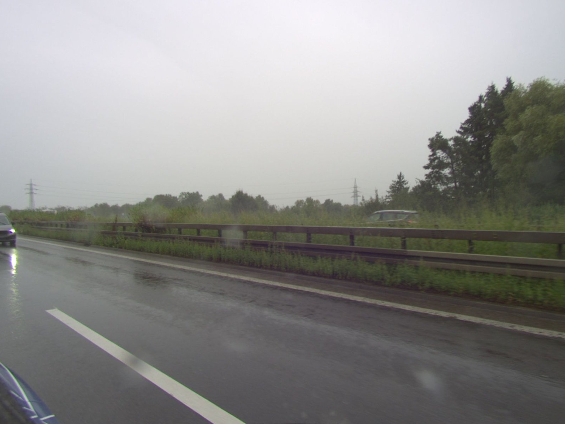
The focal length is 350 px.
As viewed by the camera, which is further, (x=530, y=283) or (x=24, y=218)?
(x=24, y=218)

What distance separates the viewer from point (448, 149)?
4280 cm

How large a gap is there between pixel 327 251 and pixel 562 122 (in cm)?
2763

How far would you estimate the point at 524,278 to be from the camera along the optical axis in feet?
18.3

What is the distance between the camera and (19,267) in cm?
1090

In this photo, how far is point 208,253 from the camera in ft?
37.1

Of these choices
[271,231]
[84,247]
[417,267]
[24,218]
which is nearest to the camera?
[417,267]

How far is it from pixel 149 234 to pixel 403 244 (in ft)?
37.2

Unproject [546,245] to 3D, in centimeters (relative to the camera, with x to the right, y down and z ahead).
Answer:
(459, 57, 593)

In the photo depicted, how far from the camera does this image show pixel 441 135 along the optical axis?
147 feet

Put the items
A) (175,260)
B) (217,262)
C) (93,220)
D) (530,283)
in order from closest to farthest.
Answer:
(530,283)
(217,262)
(175,260)
(93,220)

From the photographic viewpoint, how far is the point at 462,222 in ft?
25.4

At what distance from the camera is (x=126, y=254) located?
14.1 meters

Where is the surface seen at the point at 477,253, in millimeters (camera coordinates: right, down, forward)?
(3749, 777, 6623)

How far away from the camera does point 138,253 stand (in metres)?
14.7

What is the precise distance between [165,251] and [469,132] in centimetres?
4848

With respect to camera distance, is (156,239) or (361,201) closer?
(156,239)

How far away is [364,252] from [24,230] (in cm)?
3122

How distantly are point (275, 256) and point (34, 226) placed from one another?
2911cm

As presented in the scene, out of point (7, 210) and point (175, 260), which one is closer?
point (175, 260)

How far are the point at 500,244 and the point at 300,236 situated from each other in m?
4.91

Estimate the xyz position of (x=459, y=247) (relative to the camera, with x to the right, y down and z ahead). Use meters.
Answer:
(3.51, 0.68, 6.80)

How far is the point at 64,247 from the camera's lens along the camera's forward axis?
60.7 ft
